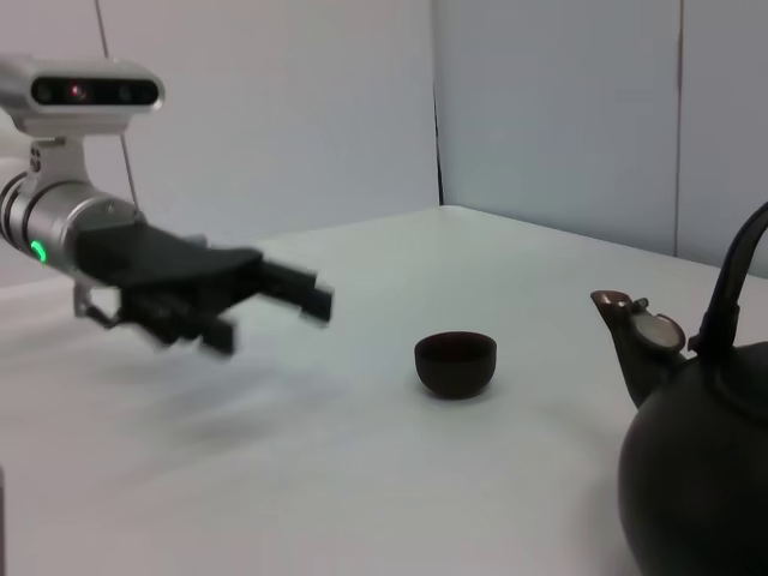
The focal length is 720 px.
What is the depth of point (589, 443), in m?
0.38
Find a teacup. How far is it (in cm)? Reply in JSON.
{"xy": [456, 364], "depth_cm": 42.4}
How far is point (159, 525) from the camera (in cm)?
34.1
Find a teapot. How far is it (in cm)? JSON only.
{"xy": [696, 480], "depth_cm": 21.6}
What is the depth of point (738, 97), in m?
0.61
